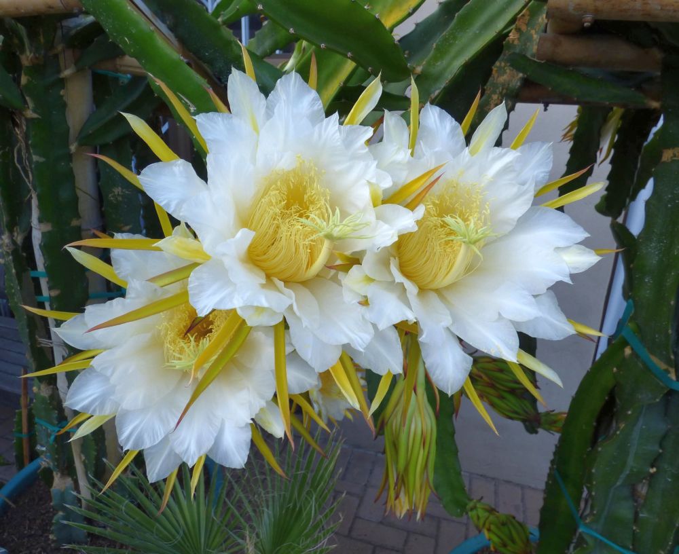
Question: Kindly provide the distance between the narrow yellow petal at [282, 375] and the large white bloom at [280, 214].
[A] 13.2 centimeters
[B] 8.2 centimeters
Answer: A

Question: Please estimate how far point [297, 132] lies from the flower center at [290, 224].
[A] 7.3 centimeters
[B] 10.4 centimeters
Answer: A

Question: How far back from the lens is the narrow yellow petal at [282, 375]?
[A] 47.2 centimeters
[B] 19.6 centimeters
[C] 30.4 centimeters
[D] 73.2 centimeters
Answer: A

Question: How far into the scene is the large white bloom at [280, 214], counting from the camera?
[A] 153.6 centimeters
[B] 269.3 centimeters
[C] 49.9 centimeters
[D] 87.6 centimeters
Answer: C

